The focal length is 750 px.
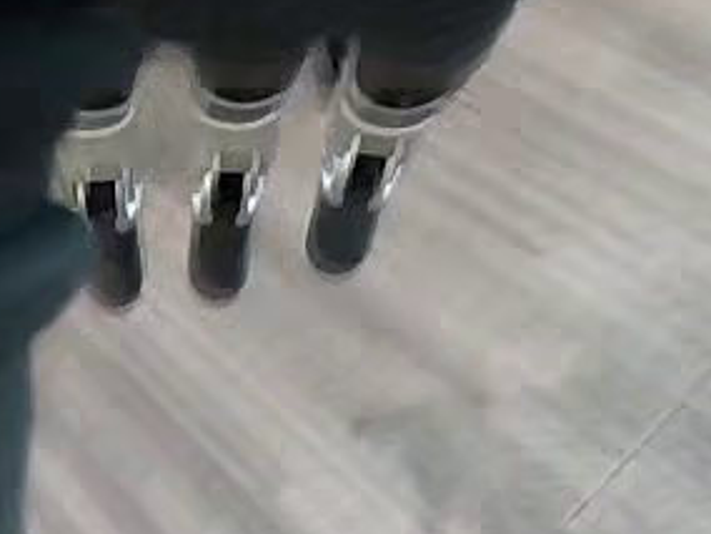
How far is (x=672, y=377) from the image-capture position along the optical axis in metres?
0.596

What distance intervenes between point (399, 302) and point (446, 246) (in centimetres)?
6.0

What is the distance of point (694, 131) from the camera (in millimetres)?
666

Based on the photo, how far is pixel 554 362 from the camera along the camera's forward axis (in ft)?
2.010

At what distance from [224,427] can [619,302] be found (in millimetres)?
319

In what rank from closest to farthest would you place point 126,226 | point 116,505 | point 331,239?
point 126,226 < point 331,239 < point 116,505

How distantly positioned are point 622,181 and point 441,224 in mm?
135

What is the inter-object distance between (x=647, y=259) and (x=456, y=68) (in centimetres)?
56.5

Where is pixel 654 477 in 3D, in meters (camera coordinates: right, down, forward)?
(0.199, 0.146, 0.572)

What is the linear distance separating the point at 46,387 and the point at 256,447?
222 millimetres

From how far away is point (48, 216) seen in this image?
0.060 meters

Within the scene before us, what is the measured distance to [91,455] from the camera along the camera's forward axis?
64.4cm

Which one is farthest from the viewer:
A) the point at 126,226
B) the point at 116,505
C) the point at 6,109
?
the point at 116,505

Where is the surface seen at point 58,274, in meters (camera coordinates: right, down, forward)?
(-0.025, 0.001, 0.061)

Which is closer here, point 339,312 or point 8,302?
point 8,302

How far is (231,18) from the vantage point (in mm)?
73

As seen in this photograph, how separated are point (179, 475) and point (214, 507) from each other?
42 mm

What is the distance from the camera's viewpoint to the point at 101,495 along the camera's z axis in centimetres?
62.8

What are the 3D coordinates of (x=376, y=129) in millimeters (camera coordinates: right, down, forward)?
(3, -23, 132)

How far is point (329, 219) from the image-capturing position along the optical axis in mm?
166

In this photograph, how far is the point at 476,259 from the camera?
0.655m

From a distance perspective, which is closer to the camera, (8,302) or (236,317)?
(8,302)

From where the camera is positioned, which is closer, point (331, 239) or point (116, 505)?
point (331, 239)
